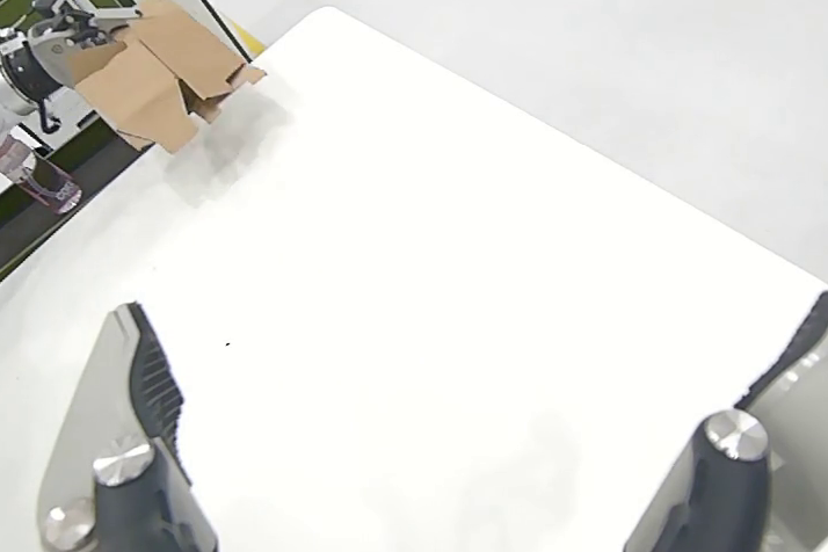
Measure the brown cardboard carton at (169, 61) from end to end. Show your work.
Actual size: about 14.5 cm
Edges: (105, 119), (207, 29)
Apparent size = sqrt((207 - 105)^2 + (119 - 29)^2) = 136 px
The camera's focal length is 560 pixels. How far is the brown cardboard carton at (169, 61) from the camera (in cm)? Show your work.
Distance from the camera = focal length * actual size / apparent size = 560 * 14.5 / 136 = 59.7 cm
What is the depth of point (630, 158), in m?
1.179
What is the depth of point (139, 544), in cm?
7.0
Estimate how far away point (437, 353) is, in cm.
36.2
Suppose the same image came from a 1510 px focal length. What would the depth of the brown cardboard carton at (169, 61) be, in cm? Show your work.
Distance from the camera = focal length * actual size / apparent size = 1510 * 14.5 / 136 = 161.0 cm
